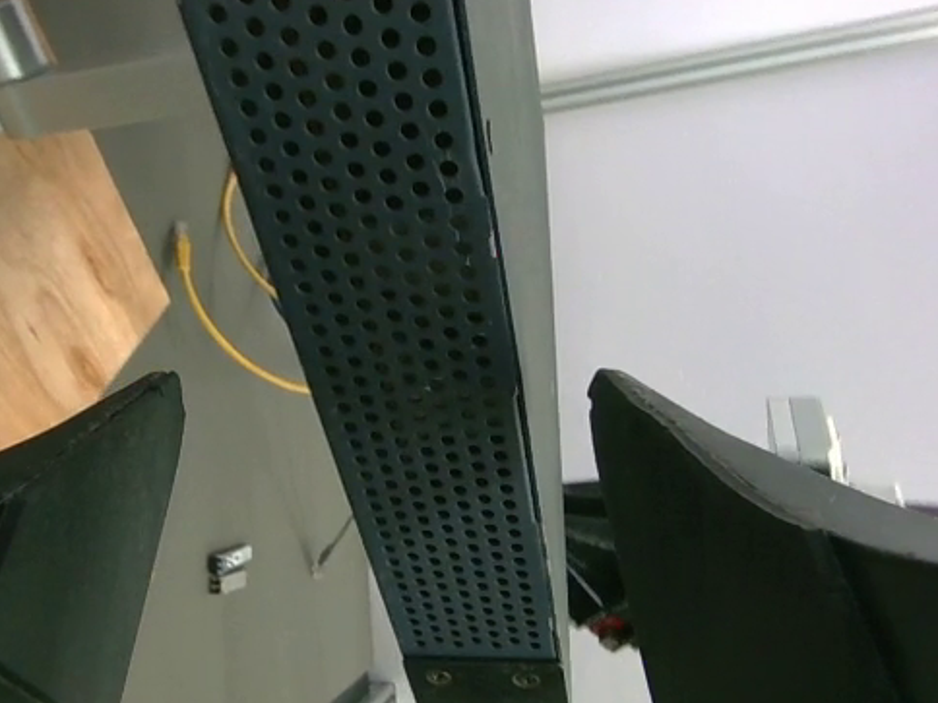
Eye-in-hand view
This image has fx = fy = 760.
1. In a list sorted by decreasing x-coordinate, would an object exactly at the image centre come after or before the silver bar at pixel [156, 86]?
Before.
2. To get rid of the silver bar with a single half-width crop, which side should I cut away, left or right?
Left.
